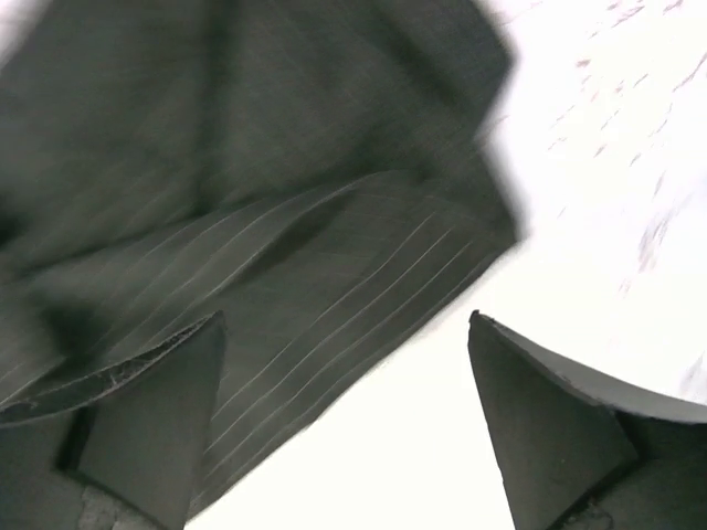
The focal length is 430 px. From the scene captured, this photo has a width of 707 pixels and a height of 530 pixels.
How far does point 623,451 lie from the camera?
0.065m

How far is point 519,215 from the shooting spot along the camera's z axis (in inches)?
9.02

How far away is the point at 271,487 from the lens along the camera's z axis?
29.0 cm

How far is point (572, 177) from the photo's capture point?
221 mm

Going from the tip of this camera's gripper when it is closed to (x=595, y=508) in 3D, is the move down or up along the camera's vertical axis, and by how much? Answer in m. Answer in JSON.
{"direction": "down", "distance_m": 0.021}

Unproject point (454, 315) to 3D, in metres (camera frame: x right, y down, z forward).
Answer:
(0.059, 0.028, 0.246)

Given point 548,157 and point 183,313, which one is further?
point 183,313

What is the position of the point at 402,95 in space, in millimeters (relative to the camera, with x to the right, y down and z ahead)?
(26, -88, 221)

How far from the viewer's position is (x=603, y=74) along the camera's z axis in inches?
8.25

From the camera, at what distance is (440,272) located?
0.787 ft

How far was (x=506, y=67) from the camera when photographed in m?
0.214

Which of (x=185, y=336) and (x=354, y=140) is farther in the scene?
(x=354, y=140)

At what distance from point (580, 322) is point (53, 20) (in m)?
0.334

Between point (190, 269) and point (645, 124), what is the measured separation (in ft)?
0.816

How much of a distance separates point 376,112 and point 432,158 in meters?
0.038

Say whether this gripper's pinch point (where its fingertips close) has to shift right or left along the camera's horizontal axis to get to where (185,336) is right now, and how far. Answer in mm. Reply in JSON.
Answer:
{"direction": "left", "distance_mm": 45}

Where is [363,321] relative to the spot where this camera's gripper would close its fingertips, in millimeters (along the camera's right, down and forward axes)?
(9, 12, 106)

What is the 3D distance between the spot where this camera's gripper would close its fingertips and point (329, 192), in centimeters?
10.3

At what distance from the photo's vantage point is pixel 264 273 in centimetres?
24.7

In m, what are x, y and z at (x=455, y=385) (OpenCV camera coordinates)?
(0.061, 0.070, 0.254)

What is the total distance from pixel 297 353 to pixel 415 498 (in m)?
0.120

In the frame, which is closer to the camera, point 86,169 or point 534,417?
point 534,417

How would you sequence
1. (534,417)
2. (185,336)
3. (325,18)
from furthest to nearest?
(325,18) → (185,336) → (534,417)

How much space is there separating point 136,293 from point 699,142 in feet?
1.005

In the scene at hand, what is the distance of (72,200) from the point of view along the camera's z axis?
9.90 inches

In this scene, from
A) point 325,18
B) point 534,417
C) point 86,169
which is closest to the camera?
point 534,417

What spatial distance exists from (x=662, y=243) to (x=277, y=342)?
8.50 inches
